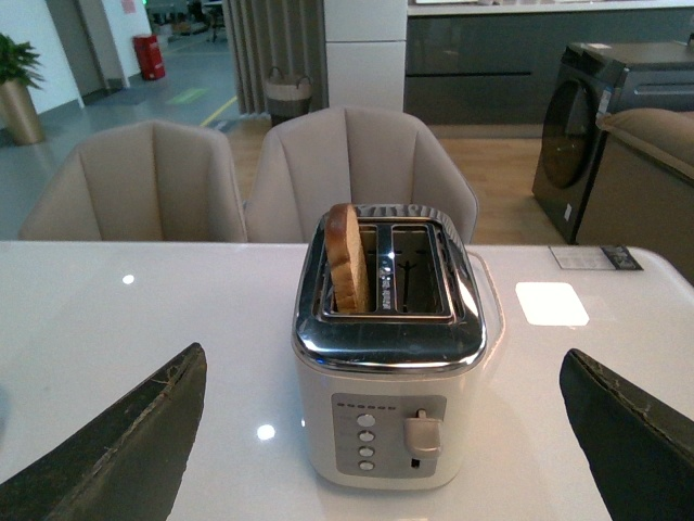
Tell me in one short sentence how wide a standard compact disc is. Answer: A standard compact disc is 12 centimetres in diameter.
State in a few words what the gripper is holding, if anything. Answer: Nothing, the gripper is open
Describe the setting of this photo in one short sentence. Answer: It is an indoor space with a glossy white table, beige chairs and dark cabinets in the background.
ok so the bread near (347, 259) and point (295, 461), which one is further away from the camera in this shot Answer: point (295, 461)
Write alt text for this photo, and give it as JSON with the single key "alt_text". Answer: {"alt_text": "A cream and chrome toaster with a slice of bread in one slot, on a white table between two dark gripper fingers, with beige chairs behind."}
